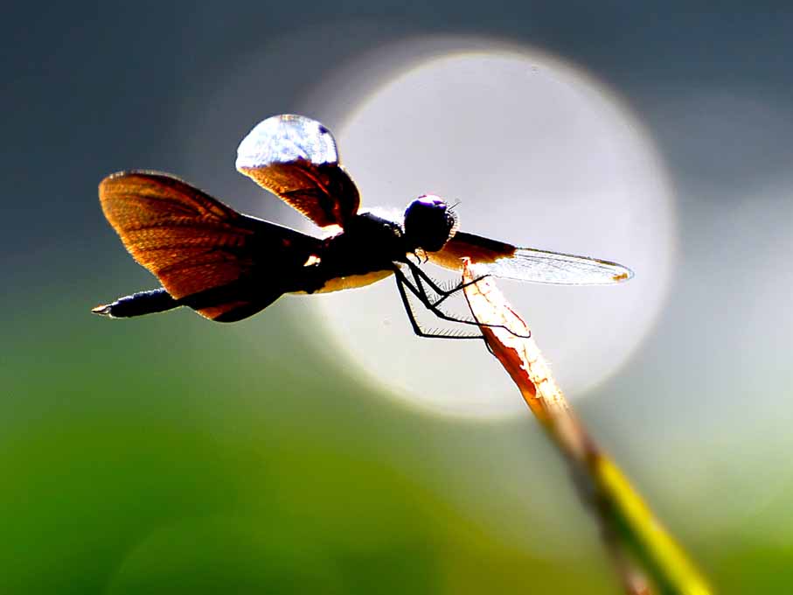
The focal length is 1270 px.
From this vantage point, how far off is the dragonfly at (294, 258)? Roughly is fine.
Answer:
12 cm from the camera.
